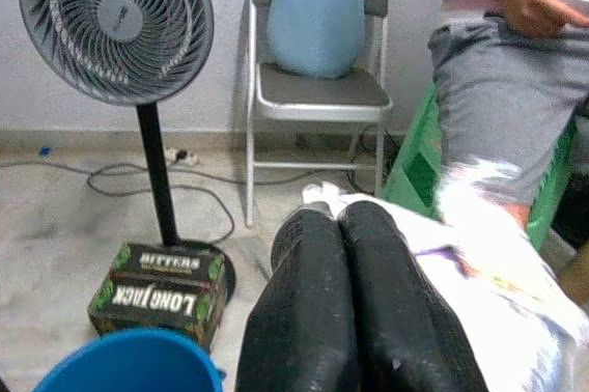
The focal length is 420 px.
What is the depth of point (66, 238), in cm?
115.8
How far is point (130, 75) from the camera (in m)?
0.66
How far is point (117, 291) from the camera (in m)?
0.87
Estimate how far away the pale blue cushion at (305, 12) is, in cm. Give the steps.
Physical span ~ 26.4 cm
Endpoints: (270, 12), (363, 12)
Span in pixels = 363 - 270 = 93 px
Distance = focal length * physical span / span in pixels = 420 * 26.4 / 93 = 119.2 cm
